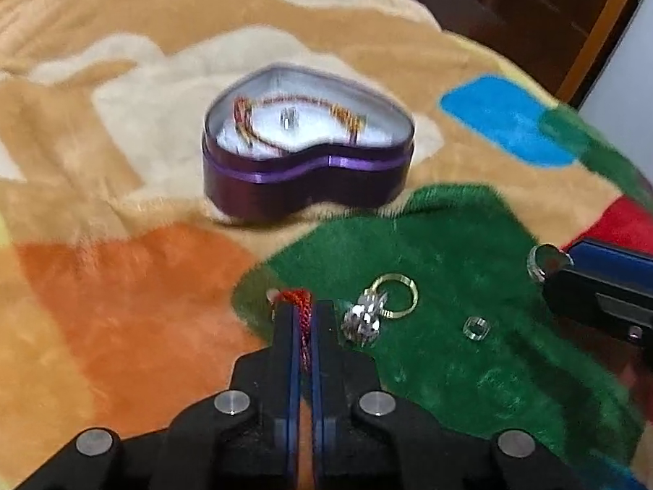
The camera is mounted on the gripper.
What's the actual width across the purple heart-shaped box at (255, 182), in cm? Somewhere near 9.2 cm.
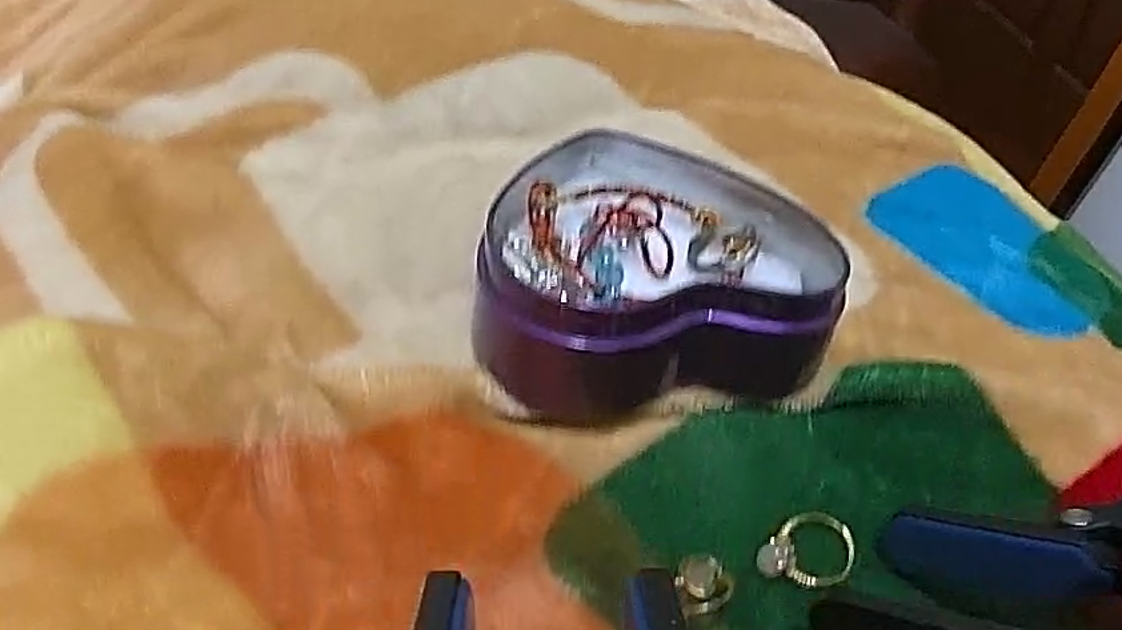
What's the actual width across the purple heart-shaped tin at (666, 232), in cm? Somewhere near 9.2 cm.
